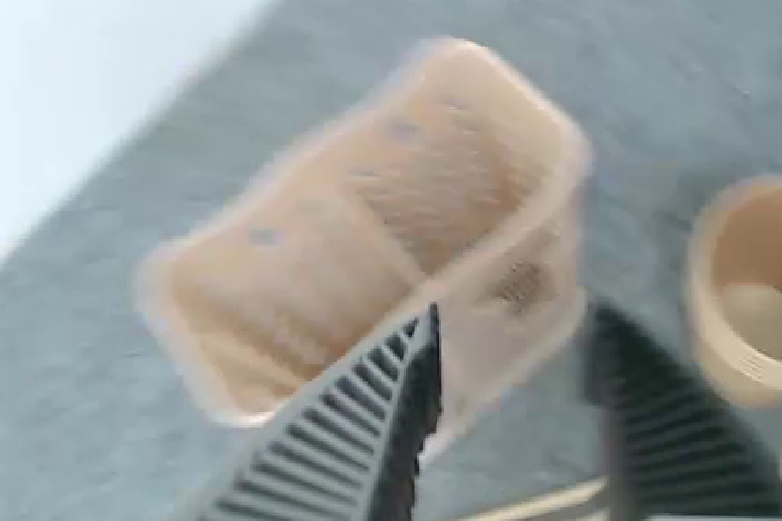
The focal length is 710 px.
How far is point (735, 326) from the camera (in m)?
0.355
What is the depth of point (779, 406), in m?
0.344
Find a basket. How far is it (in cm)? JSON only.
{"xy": [435, 194], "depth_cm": 32.4}
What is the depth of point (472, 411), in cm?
35.8
